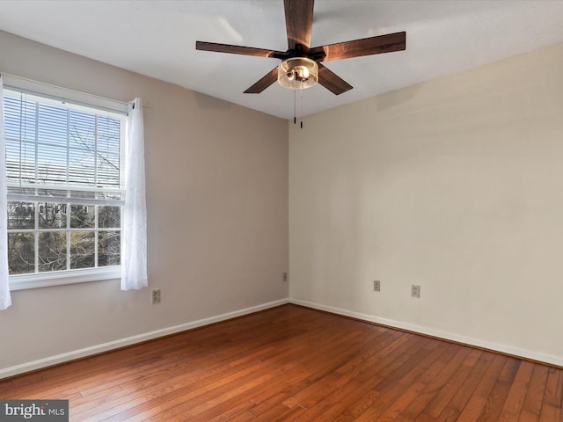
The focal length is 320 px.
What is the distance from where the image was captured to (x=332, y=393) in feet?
7.12

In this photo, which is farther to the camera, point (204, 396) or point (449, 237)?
point (449, 237)

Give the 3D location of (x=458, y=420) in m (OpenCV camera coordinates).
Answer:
(1.03, 1.22, 1.89)

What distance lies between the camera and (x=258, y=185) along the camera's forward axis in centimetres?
414

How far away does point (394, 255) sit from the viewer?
3502 mm

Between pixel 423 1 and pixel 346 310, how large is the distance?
3.12 meters

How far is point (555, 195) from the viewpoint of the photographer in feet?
8.54

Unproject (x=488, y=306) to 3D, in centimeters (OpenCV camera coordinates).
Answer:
(185, 85, 290)

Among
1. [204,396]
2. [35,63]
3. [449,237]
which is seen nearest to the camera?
[204,396]

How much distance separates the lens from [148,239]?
3.12 metres

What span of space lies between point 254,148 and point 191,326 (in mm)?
2212

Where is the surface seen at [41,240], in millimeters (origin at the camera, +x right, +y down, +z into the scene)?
(-1913, 235, 2592)

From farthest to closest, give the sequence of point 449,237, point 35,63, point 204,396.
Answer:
point 449,237
point 35,63
point 204,396

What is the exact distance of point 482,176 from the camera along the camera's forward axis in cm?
295

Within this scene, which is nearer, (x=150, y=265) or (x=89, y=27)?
(x=89, y=27)

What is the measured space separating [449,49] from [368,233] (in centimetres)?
194

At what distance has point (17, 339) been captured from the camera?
2.42 m

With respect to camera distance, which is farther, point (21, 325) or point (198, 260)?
point (198, 260)

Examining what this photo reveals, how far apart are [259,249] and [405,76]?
254 centimetres

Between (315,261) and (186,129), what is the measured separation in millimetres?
2252

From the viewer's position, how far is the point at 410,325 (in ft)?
11.0

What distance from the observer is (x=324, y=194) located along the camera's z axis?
13.6 feet

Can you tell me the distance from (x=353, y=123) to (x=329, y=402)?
116 inches
